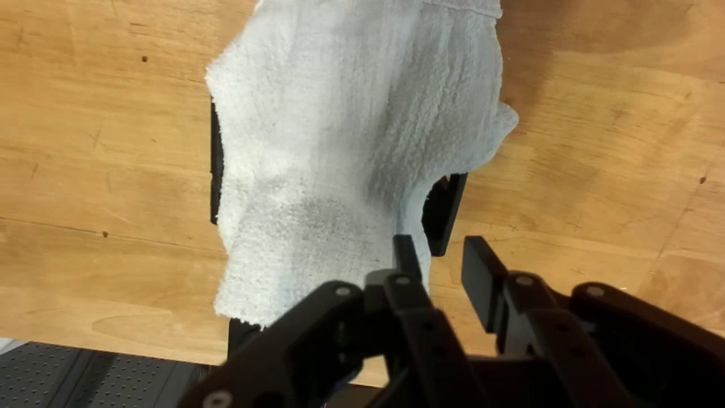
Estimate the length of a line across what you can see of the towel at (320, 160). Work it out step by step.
Real size ~ 13.5 cm
Edges: (223, 164), (494, 154)
Size in pixels = sqrt((494 - 223)**2 + (164 - 154)**2) = 271 px
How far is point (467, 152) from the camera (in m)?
0.195
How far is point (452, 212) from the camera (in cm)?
23.0
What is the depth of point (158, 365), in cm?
110.3
